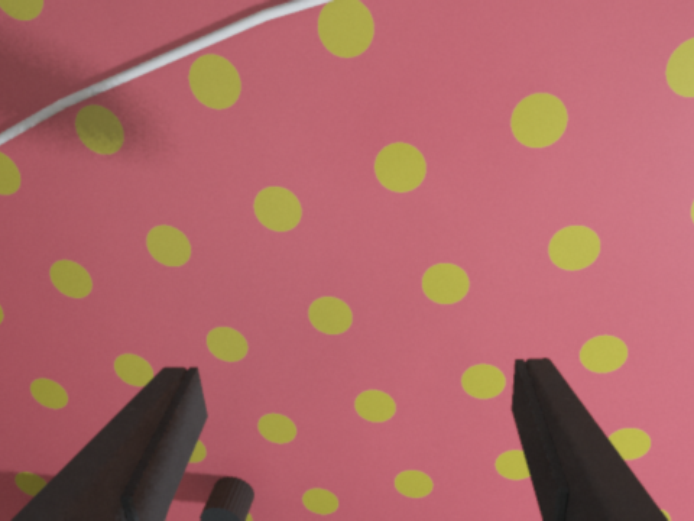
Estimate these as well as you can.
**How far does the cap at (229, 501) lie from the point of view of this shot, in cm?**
I'd estimate 26.0 centimeters.

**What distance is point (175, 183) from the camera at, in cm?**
20.7 centimeters or so.

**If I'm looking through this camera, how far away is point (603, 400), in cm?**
I'd estimate 21.8 centimeters.

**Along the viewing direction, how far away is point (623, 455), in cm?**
That's 22.8 centimeters.

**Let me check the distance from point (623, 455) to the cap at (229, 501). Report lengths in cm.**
approx 16.7 centimeters

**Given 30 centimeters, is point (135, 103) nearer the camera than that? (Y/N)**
Y

